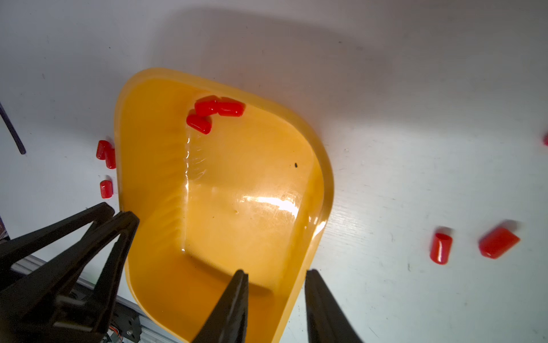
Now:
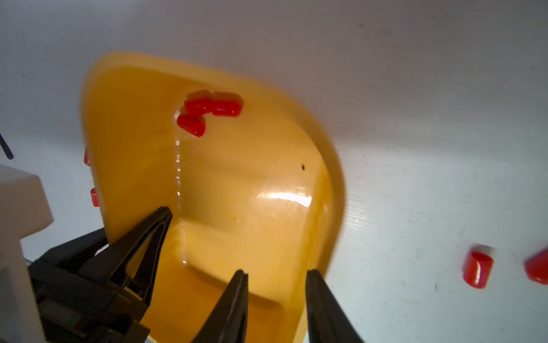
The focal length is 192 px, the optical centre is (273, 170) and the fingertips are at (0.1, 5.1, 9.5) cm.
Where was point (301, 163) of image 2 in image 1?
[294, 161]
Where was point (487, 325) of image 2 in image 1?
[452, 299]
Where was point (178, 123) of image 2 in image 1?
[188, 121]
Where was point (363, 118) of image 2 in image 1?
[343, 118]
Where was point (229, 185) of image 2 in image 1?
[230, 179]
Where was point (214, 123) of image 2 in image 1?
[219, 122]
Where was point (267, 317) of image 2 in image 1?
[259, 304]
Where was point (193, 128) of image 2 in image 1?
[201, 126]
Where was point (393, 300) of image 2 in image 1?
[373, 281]
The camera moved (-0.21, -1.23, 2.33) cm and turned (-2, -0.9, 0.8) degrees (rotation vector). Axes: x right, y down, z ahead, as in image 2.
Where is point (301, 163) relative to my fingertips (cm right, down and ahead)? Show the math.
Same point in image 1: (294, 161)
Lens distortion: small, but non-square pixels can throw off triangulation
Estimated depth ≈ 14.9 cm
Right of the camera = (x - centre x) × depth / focal length = (301 - 273) × 14.9 / 192 = 2.2 cm
Down from the camera = (y - centre y) × depth / focal length = (163 - 170) × 14.9 / 192 = -0.5 cm
From the fingertips = (right, down, depth) - fingertips = (2.2, -0.5, 14.9) - (0.1, 5.1, 9.5) = (2.1, -5.6, 5.4) cm
Between the fingers? no
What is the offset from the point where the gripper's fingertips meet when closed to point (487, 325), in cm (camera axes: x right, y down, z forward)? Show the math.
Same point in image 1: (452, 299)
Lens distortion: small
Without the rotation = (452, 299) rotated by (2, 0.9, -0.8) degrees = (455, 289)
Disparity in y = 289 - 325 = -36 px
Pixels from centre = 289 - 170 = 119 px
Depth = (focal length × move down - pixels from centre × move ahead) / disparity = (192 × (-1.23) - 119 × 2.33) / (-36) = (-236.16 - 277.27) / (-36) = -513.43 / (-36) = 14.3 cm
Right of the camera ≈ 16.0 cm
Down from the camera ≈ 10.8 cm
From the fingertips = (right, down, depth) - fingertips = (16.0, 10.8, 14.3) - (0.1, 5.1, 9.5) = (15.9, 5.7, 4.8) cm
Between the fingers? no
